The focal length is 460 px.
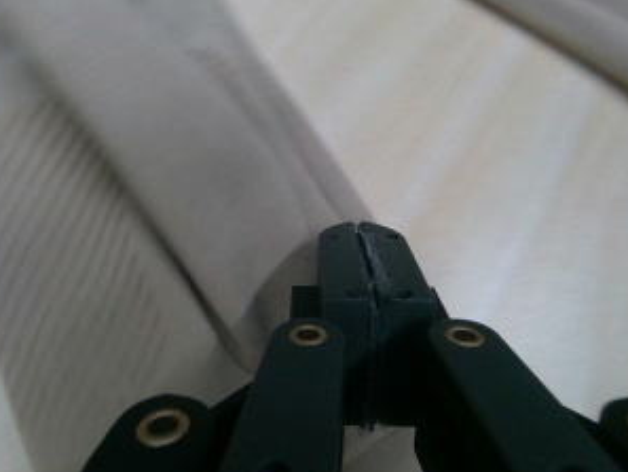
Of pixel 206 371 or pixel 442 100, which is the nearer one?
pixel 206 371

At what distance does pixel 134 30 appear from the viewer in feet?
0.42

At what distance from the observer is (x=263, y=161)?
11.1cm

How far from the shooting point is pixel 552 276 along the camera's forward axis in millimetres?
129

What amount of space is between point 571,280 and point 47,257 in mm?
133

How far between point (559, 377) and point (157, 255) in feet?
0.34

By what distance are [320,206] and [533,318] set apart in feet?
0.22

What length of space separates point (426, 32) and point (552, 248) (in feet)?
0.28

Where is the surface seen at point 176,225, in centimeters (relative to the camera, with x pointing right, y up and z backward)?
(-3.0, 0.2, -9.9)

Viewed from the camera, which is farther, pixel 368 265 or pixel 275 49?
pixel 275 49

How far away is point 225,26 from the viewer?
14.3 cm

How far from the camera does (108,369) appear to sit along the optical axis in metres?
0.09

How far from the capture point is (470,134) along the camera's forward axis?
14.5 cm

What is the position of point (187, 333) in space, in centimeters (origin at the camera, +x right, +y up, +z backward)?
(-2.5, -1.9, -9.2)

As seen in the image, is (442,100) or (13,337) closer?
(13,337)

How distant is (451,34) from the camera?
0.527 feet

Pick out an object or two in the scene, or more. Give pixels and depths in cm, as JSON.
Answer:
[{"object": "glove", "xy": [132, 191], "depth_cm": 10.1}]

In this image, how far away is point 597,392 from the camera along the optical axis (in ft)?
0.39
